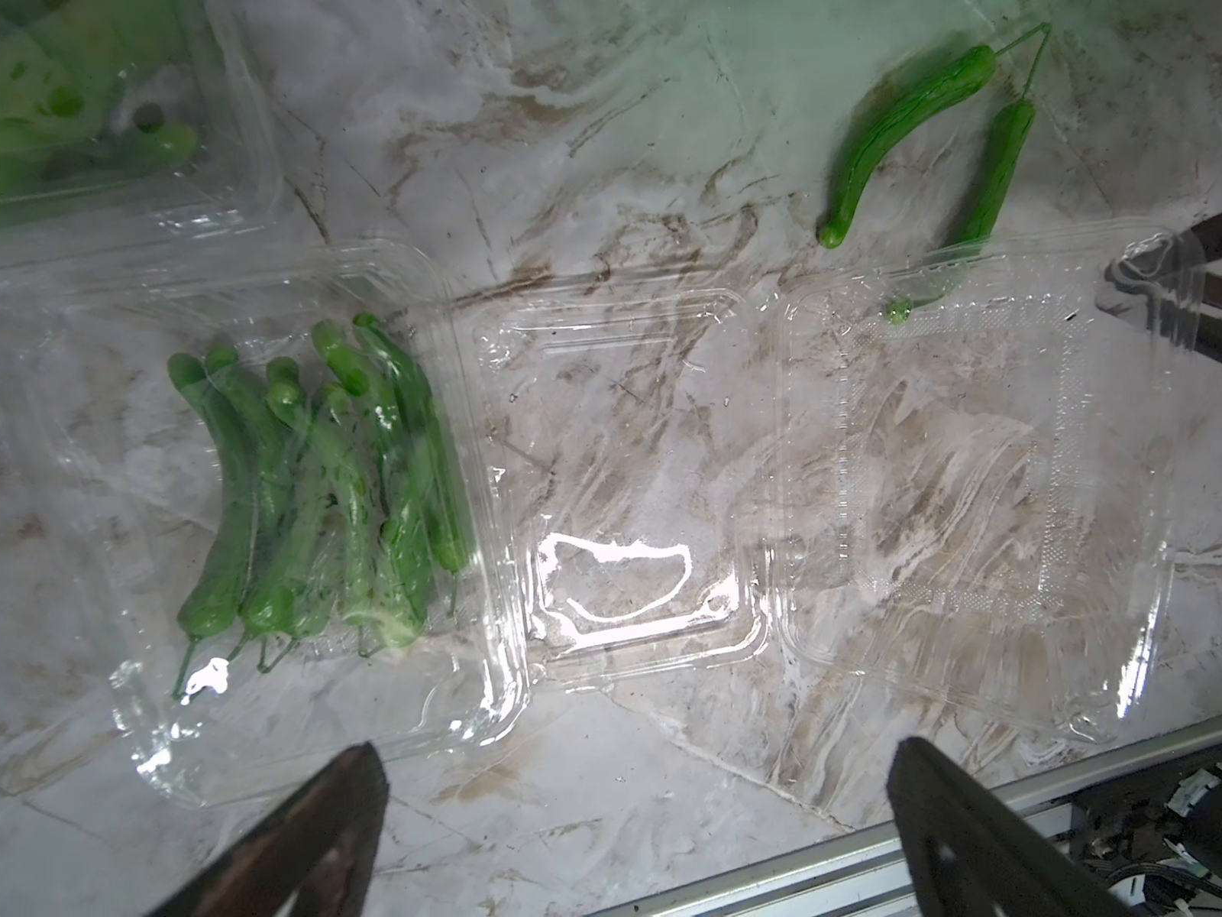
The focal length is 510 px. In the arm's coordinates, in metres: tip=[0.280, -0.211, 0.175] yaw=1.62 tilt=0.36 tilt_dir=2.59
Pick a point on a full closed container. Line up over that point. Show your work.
Full closed container: pixel (311, 477)
Where the gripper would land: (572, 522)
Offset right in the image ≈ -0.102 m
Offset up in the image ≈ 0.032 m
Image right, in the arm's axes = (cos(yaw), sin(yaw)) = (cos(1.62), sin(1.62)) = (-0.049, 0.999)
Image up, in the arm's axes = (-sin(yaw), cos(yaw)) = (-0.999, -0.049)
Move = offset right × image right + offset up × image up = -0.102 × (-0.049, 0.999) + 0.032 × (-0.999, -0.049) = (-0.027, -0.103) m
New position = tip + move = (0.280, -0.211) + (-0.027, -0.103) = (0.253, -0.314) m
Length of the move = √((-0.027)² + (-0.103)²) = 0.106 m
Lined up before the move (within 0.02 m)? 0.106 ≥ 0.02, so no
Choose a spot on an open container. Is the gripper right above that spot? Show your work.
Open container: pixel (946, 493)
Where the gripper would land: (572, 522)
Offset right in the image ≈ 0.208 m
Offset up in the image ≈ 0.004 m
Image right, in the arm's axes = (cos(yaw), sin(yaw)) = (cos(1.62), sin(1.62)) = (-0.049, 0.999)
Image up, in the arm's axes = (-sin(yaw), cos(yaw)) = (-0.999, -0.049)
Move = offset right × image right + offset up × image up = 0.208 × (-0.049, 0.999) + 0.004 × (-0.999, -0.049) = (-0.014, 0.208) m
New position = tip + move = (0.280, -0.211) + (-0.014, 0.208) = (0.266, -0.003) m
Length of the move = √((-0.014)² + 0.208²) = 0.208 m
Lined up (within 0.02 m)? 0.208 ≥ 0.02, so no
